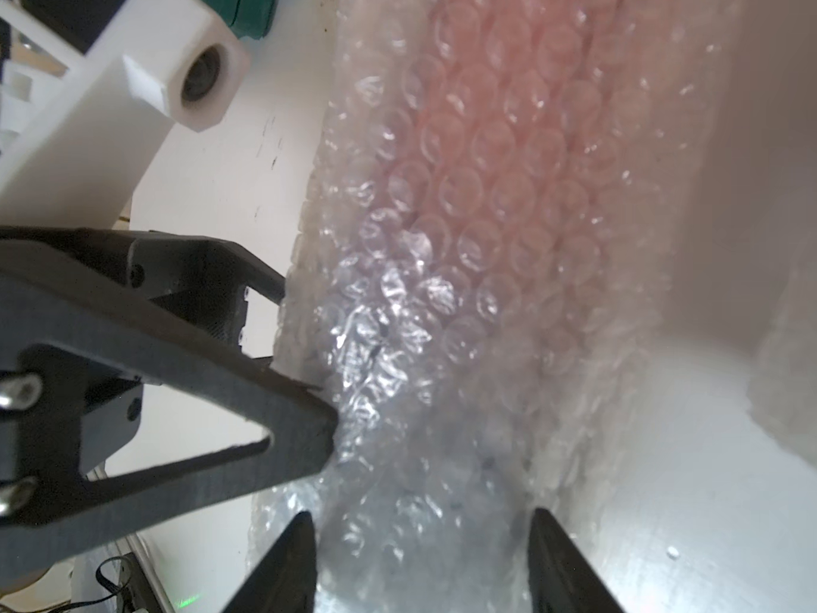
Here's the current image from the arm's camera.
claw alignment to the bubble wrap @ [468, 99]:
0.01 metres right; 0.09 metres up
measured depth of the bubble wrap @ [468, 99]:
0.08 metres
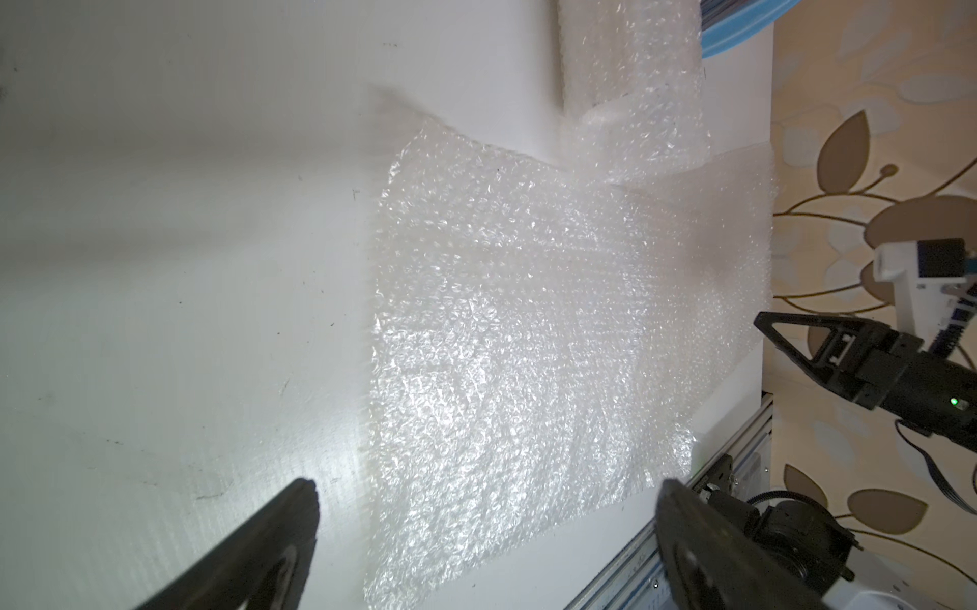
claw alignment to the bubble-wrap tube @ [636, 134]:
0.12 metres right; 0.08 metres up
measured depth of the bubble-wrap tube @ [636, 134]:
0.27 metres
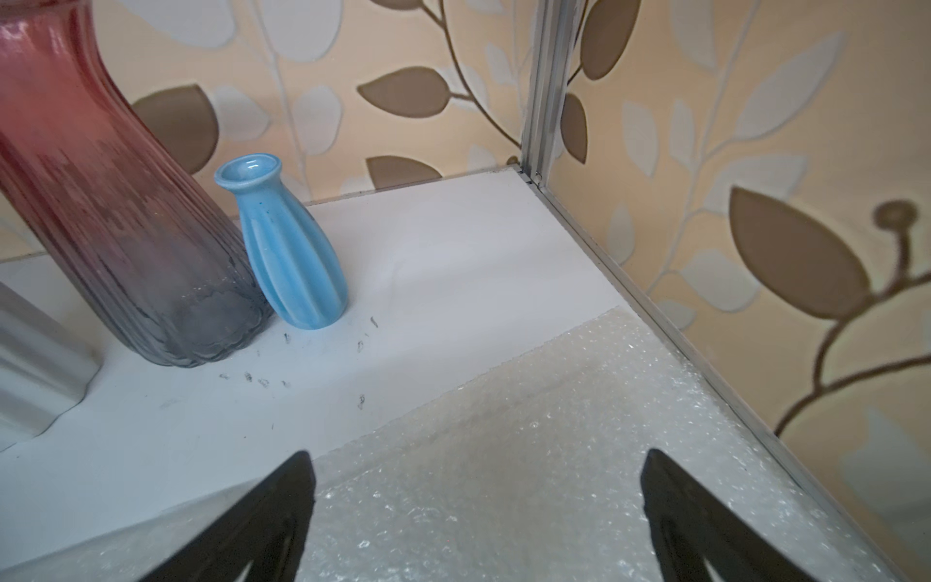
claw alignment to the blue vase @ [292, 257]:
0.13 metres left; 0.00 metres up
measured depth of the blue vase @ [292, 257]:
0.23 metres
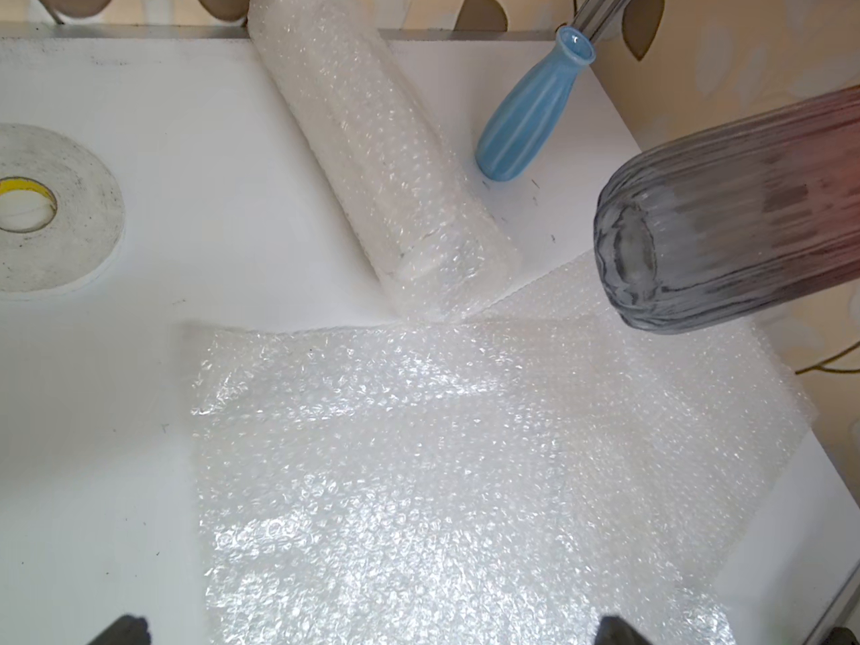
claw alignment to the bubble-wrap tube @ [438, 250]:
0.05 metres right; 0.02 metres up
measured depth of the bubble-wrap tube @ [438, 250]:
0.33 metres
